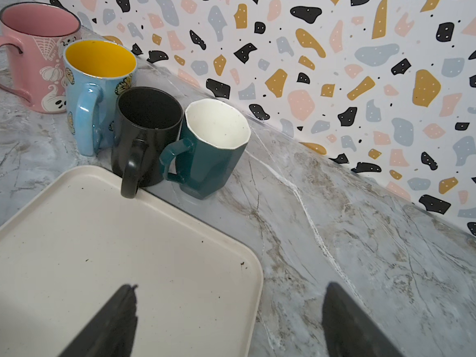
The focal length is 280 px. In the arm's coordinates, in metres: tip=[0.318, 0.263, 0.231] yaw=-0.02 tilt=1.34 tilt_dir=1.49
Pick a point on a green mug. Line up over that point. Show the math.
Green mug: pixel (208, 149)
Going straight down, the gripper lands: below the picture
Error right in the picture ≈ 0.009 m
Error up in the picture ≈ 0.190 m
Picture right, in the arm's axes = (cos(yaw), sin(yaw)) = (cos(-0.02), sin(-0.02)) = (1.000, -0.020)
Picture up, in the arm's axes = (-sin(yaw), cos(yaw)) = (0.020, 1.000)
Move = error right × picture right + error up × picture up = 0.009 × (1.000, -0.020) + 0.190 × (0.020, 1.000) = (0.013, 0.190) m
Target = tip + move = (0.318, 0.263) + (0.013, 0.190) = (0.331, 0.453) m
Distance to move = √(0.013² + 0.190²) = 0.190 m
Lined up to begin with (within 0.02 m)? 0.190 ≥ 0.02, so no
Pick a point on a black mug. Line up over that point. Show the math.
Black mug: pixel (148, 115)
Going straight down, the gripper lands: below the picture
Error right in the picture ≈ -0.070 m
Error up in the picture ≈ 0.271 m
Picture right, in the arm's axes = (cos(yaw), sin(yaw)) = (cos(-0.02), sin(-0.02)) = (1.000, -0.020)
Picture up, in the arm's axes = (-sin(yaw), cos(yaw)) = (0.020, 1.000)
Move = error right × picture right + error up × picture up = -0.070 × (1.000, -0.020) + 0.271 × (0.020, 1.000) = (-0.065, 0.272) m
Target = tip + move = (0.318, 0.263) + (-0.065, 0.272) = (0.253, 0.535) m
Distance to move = √((-0.065)² + 0.272²) = 0.280 m
Lined up to begin with (within 0.02 m)? 0.280 ≥ 0.02, so no
